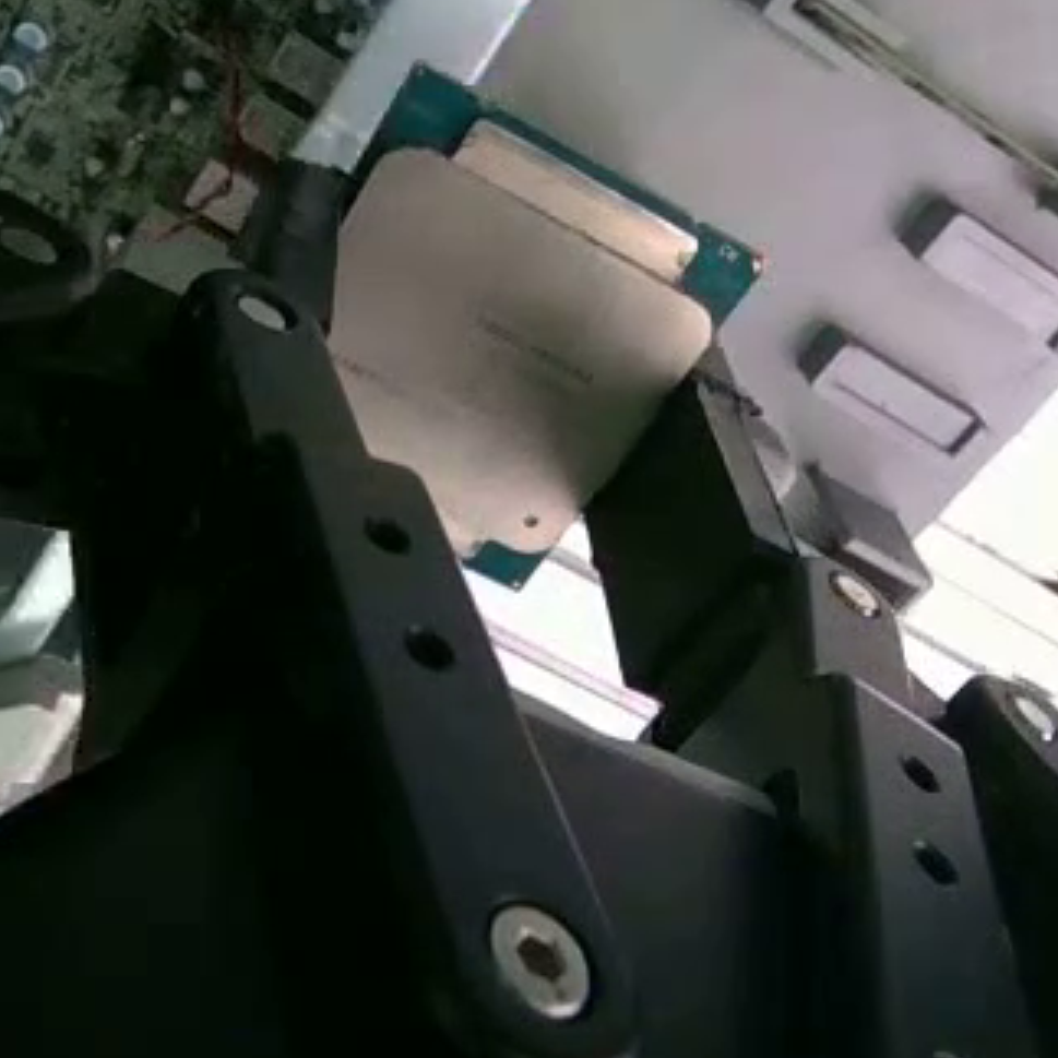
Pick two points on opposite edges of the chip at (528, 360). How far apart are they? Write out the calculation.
Actual size ≈ 4.0 cm
Opposite edges: (338, 252), (646, 427)
Size in the image = √((646 - 338)² + (427 - 252)²) = 354 px
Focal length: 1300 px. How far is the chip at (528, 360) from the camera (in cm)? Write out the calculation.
Depth = focal length · actual size / size in the image = 1300 · 4.0 / 354 = 14.7 cm
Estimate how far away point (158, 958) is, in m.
0.063
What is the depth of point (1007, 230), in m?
0.369
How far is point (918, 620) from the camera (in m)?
0.444
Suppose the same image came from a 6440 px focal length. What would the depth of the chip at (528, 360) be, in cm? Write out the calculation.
Depth = focal length · actual size / size in the image = 6440 · 4.0 / 354 = 72.8 cm
